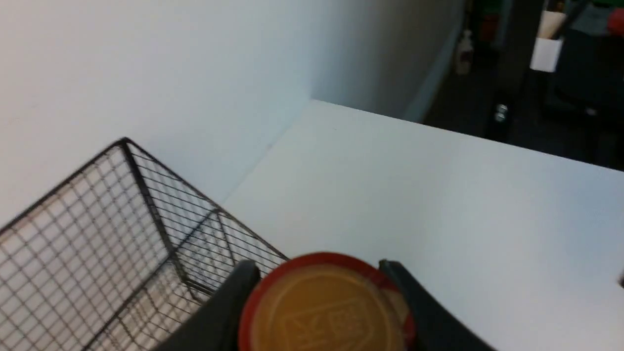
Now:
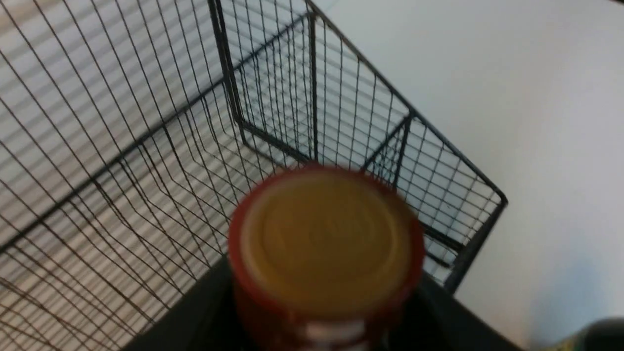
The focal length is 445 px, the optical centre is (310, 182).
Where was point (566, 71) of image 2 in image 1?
[443, 198]
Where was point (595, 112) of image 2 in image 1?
[467, 229]
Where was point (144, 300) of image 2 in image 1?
out of view
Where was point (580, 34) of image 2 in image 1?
[452, 165]
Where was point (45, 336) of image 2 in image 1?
out of view
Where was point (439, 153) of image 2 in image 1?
hidden
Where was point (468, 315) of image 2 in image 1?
on the gripper
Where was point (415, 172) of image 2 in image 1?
hidden
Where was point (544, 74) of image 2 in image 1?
[426, 202]
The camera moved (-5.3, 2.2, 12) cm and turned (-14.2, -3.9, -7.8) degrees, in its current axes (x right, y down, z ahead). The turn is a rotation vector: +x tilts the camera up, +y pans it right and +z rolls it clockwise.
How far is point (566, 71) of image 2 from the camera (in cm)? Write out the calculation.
Match in image 1: (443, 198)
Lens distortion: small
Corrected for the turn = (443, 198) rotated by (14.2, 3.9, 7.8) degrees = (484, 107)
Disparity in x = 484 − 566 = -82 px
Pixels from centre = 484 − 310 = 174 px
Depth = (focal length × move right − pixels from centre × move ahead) / disparity = (445 × (-5.3) − 174 × 12) / (-82) = (-2358.5 − 2088) / (-82) = -4446.5 / (-82) = 54.2 cm
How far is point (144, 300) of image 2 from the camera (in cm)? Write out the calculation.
Match in image 1: out of view, so can't triangulate
Depth by eye ≈ 37.1 cm
